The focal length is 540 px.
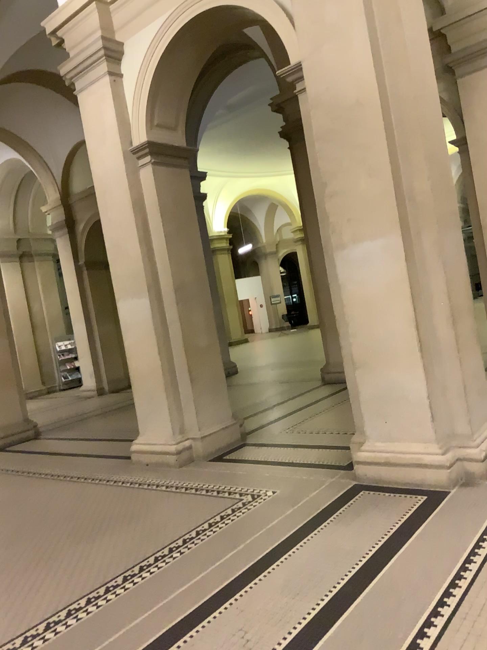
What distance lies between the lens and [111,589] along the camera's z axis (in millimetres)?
3021

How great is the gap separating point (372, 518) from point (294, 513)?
55 cm

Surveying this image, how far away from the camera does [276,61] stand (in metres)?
4.33

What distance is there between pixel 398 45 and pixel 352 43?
34 cm

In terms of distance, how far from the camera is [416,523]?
10.4 feet

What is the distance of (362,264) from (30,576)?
9.86ft

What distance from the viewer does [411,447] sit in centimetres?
385

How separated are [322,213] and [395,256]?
71cm

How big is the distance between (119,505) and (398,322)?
265 centimetres

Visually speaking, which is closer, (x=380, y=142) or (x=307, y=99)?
(x=380, y=142)

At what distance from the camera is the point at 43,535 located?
13.2 feet

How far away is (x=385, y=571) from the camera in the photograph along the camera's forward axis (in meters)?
2.69

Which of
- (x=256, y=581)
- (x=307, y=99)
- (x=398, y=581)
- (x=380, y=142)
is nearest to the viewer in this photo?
(x=398, y=581)

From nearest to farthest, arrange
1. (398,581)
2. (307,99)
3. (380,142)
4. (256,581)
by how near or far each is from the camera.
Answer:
(398,581), (256,581), (380,142), (307,99)

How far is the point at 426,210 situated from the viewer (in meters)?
3.83

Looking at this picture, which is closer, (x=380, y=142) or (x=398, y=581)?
(x=398, y=581)

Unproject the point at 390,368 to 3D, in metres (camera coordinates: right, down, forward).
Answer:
(1.06, 0.36, 3.87)

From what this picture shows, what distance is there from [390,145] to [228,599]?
300 centimetres

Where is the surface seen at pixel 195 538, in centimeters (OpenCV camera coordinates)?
(-31, 143, 352)

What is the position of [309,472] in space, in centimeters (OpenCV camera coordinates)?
(55, 126, 443)

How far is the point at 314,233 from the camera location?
4312mm

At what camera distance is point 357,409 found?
411cm

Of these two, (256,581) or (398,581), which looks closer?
(398,581)
